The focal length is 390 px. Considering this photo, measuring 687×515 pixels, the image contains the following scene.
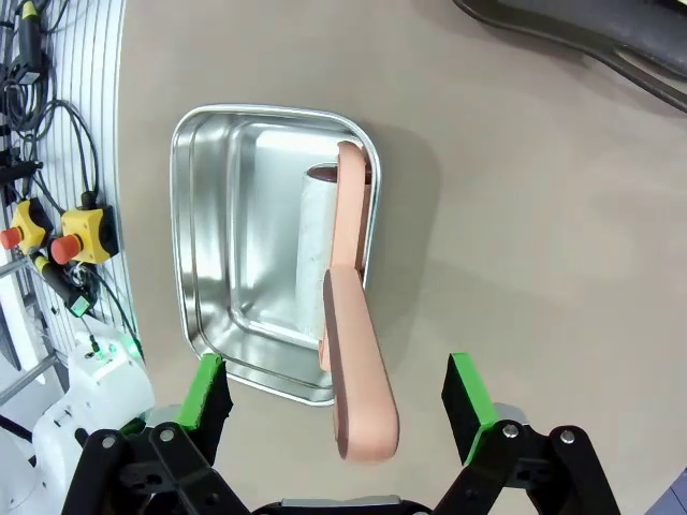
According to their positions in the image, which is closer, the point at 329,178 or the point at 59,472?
the point at 329,178

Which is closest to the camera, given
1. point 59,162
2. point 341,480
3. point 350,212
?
point 350,212

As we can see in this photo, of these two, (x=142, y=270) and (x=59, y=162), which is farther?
(x=59, y=162)

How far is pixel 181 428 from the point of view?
0.092 metres

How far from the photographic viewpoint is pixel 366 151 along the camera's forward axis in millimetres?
188

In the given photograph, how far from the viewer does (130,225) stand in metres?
0.319

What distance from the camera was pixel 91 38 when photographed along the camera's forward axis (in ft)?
1.380

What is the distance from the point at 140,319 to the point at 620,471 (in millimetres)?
497

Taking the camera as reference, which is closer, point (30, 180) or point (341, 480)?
point (341, 480)

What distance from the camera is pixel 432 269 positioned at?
0.250 metres

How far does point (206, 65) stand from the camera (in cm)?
24.3

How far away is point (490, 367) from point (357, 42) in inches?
9.32

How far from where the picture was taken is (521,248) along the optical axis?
0.226 meters

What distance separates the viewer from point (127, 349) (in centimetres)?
61.0

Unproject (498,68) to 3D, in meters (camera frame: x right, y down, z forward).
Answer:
(0.089, -0.113, 0.192)

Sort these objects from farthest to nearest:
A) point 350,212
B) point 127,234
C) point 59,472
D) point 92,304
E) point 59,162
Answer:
1. point 92,304
2. point 59,162
3. point 59,472
4. point 127,234
5. point 350,212

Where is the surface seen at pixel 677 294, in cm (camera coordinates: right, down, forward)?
(23.0, 2.1, 19.7)

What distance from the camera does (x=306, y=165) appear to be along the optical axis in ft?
0.815

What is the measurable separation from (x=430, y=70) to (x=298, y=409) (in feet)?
0.959

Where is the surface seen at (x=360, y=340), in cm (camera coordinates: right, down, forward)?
(0.6, 2.8, 14.2)

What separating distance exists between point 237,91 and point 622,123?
24.9cm

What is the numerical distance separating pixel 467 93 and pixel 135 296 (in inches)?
13.46

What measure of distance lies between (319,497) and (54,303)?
2.286ft
